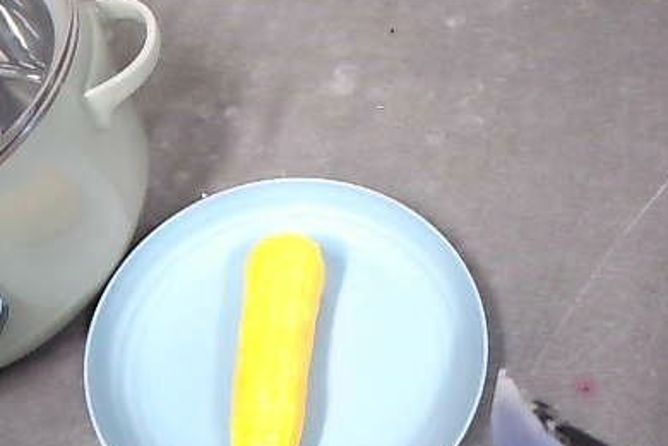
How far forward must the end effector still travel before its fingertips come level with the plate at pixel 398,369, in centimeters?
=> 22.7 centimeters.
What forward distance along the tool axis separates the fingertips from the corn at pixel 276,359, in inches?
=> 8.2 inches.
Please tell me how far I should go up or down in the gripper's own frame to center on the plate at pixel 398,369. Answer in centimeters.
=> Down by 11.8 centimeters.
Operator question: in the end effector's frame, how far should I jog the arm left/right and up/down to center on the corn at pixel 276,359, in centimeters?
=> Right by 2.1 centimeters, down by 10.2 centimeters.
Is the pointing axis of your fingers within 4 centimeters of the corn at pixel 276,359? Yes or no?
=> No.
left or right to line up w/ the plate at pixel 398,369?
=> Right.
